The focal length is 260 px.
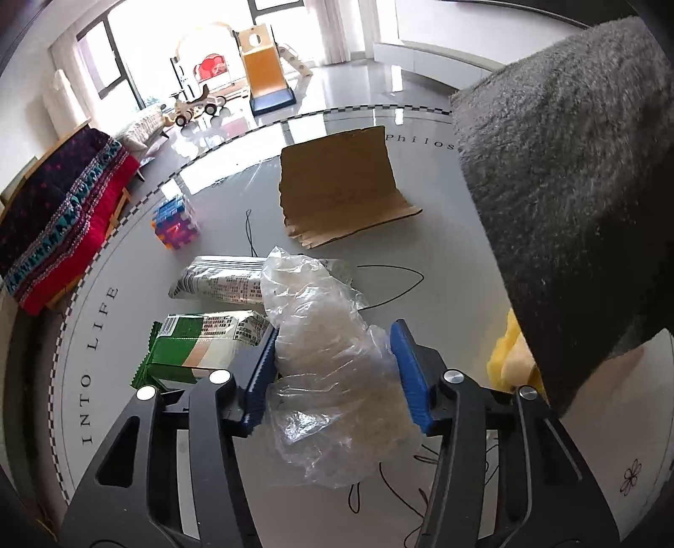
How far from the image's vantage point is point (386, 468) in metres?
0.11

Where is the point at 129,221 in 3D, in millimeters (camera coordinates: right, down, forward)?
(-315, -75, 292)

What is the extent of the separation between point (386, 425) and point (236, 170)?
12.73 inches

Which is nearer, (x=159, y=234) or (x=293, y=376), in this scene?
(x=293, y=376)

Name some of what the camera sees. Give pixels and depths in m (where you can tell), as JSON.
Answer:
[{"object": "thin black cord", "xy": [422, 275]}, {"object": "green snack packet", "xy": [198, 346], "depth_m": 0.113}, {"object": "crumpled clear plastic bag", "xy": [333, 380]}, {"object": "round floor mat", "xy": [295, 511]}, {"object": "colourful foam cube", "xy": [175, 224], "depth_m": 0.213}, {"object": "cardboard sheet", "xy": [341, 190], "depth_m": 0.223}]

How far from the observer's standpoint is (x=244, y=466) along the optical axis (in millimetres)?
114

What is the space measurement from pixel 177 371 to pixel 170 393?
1.93 inches

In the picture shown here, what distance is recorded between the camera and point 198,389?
0.06 m

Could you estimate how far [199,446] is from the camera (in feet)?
0.15

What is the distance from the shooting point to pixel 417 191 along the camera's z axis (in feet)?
0.75

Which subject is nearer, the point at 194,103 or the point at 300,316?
the point at 300,316

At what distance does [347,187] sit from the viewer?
22.3 centimetres

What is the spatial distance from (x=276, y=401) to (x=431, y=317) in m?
0.11

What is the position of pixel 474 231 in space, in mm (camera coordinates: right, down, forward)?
(110, -32, 192)

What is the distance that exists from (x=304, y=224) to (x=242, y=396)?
0.17m

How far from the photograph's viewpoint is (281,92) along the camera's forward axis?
5.854 ft

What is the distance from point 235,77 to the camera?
6.767 feet

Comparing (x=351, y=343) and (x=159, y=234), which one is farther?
(x=159, y=234)
